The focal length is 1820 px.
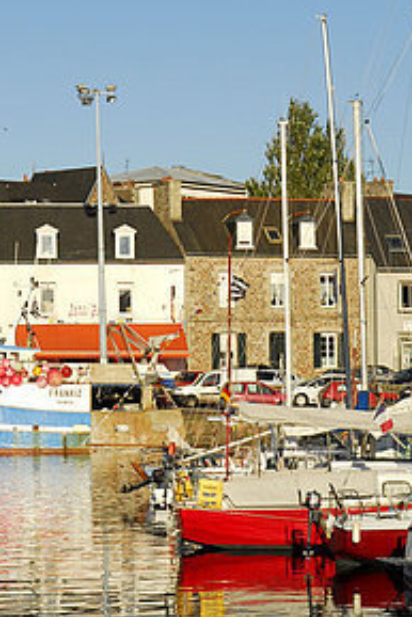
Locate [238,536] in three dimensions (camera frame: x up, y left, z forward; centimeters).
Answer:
(-473, -66, 3748)

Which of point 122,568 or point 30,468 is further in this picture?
point 30,468

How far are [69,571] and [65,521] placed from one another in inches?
456

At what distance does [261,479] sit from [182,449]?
44.2 feet

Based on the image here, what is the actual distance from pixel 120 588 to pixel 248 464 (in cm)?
980

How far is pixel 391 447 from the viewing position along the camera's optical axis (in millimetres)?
43119

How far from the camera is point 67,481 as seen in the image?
64.6m

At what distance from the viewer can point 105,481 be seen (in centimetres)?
6419

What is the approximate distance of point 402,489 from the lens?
123ft

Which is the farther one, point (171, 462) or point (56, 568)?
point (171, 462)

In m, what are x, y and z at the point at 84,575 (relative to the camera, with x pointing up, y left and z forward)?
(-5.20, 2.37, 35.25)

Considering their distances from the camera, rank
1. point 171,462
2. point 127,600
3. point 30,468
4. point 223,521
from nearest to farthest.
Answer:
1. point 127,600
2. point 223,521
3. point 171,462
4. point 30,468

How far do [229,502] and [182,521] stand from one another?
1091 millimetres

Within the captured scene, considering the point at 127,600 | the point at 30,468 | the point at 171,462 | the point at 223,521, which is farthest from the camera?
the point at 30,468

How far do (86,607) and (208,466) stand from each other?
47.5 feet

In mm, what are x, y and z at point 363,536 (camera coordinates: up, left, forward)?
(-4462, -3087, 35317)

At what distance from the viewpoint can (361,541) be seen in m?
35.3

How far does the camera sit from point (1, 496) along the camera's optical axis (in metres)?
57.6

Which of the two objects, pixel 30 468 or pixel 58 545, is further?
pixel 30 468

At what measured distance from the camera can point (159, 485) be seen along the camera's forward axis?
158 feet

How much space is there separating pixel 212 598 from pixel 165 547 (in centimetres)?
897

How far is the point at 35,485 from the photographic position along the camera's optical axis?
62.4 meters

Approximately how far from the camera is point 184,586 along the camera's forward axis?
33585 mm
